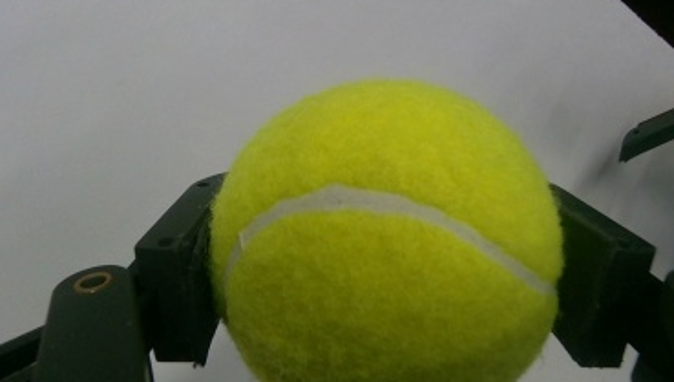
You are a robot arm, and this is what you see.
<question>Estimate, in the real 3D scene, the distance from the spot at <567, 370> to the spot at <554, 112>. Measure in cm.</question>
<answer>They're about 17.8 cm apart.</answer>
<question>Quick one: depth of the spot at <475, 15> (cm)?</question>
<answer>It's 30.4 cm away.</answer>
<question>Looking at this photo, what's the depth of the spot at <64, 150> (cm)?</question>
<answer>It's 17.8 cm away.</answer>
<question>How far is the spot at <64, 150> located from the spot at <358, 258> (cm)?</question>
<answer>It's about 18.5 cm.</answer>
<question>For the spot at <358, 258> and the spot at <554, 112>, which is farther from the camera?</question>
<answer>The more distant is the spot at <554, 112>.</answer>
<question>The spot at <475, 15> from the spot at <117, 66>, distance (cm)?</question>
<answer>25.1 cm or so.</answer>
